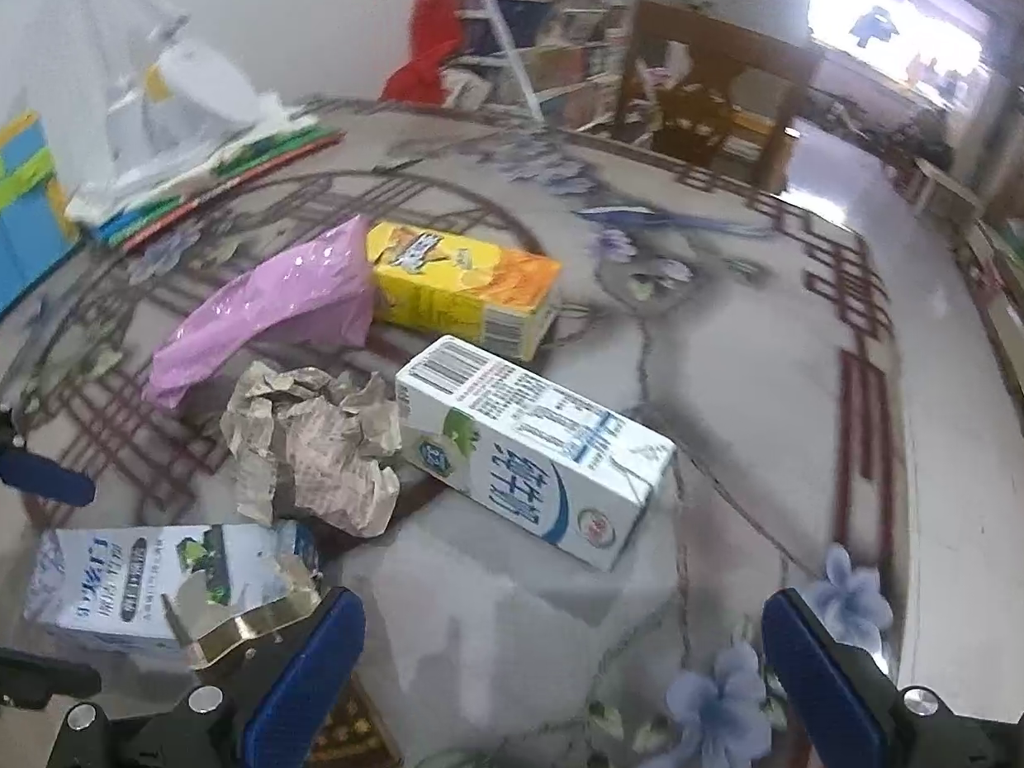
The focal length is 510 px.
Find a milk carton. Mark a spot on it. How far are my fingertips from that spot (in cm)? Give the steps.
Where the fingertips would meet: pixel (567, 596), depth ≈ 12.9 cm
Milk carton: pixel (538, 452), depth ≈ 18.3 cm
Ahead = object depth − fingertip depth = 18.3 − 12.9 = 5.4 cm
Right of the fingertips ≈ -1.0 cm
Down from the fingertips ≈ -3.8 cm
Straight-line distance = √(ahead² + right² + down²) = √(5.4² + (-1.0)² + (-3.8)²) = 6.7 cm
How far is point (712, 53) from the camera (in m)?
0.77
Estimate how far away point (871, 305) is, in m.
0.40
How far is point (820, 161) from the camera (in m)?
3.20
